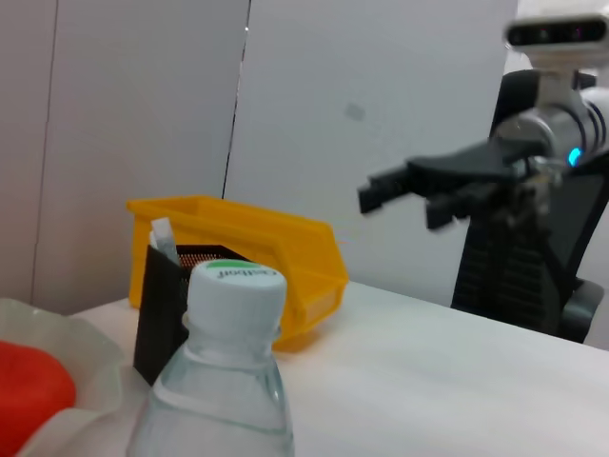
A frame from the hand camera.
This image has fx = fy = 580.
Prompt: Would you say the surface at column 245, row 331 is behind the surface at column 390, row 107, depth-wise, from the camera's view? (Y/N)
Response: N

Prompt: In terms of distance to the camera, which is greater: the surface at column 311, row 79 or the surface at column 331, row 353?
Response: The surface at column 311, row 79

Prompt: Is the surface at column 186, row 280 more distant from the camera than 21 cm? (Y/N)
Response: Y

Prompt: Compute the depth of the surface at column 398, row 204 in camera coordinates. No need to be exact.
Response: 89 cm

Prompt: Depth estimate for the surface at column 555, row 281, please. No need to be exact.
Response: 161 cm

